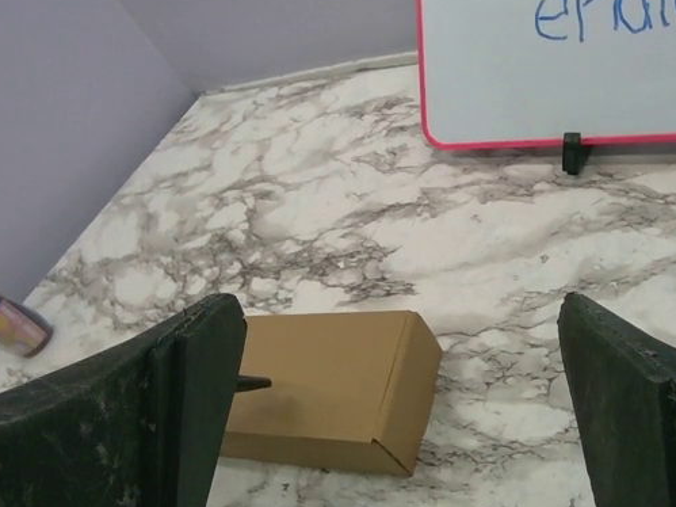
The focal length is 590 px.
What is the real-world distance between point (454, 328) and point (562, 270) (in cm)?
8.9

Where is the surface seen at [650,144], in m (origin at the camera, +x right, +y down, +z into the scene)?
(0.251, -0.087, 0.439)

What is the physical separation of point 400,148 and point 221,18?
1.306ft

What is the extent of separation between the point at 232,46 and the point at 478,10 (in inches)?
19.40

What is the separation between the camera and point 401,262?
496mm

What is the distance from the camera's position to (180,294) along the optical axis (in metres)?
0.63

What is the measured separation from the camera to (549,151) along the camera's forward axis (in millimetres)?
493

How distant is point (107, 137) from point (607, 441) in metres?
0.92

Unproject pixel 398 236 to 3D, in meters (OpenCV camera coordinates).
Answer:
(0.055, -0.015, 0.519)

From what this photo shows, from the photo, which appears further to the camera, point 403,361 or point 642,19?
point 642,19

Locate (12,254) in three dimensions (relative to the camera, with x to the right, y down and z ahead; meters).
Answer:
(-0.420, 0.000, 0.829)

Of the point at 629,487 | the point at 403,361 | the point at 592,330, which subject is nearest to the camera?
the point at 629,487

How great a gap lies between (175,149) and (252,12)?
22.1 centimetres

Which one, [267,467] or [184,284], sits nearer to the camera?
[267,467]

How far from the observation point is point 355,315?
1.342ft

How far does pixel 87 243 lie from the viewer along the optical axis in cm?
80.8

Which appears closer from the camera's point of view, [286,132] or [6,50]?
[286,132]

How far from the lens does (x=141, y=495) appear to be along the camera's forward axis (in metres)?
0.10

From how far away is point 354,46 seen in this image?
0.77m

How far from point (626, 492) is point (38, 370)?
0.68 m

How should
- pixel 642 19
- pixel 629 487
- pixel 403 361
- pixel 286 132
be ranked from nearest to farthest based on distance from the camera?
pixel 629 487
pixel 403 361
pixel 642 19
pixel 286 132

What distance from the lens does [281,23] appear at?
0.80 meters

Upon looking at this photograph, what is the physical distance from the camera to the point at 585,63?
43.3cm
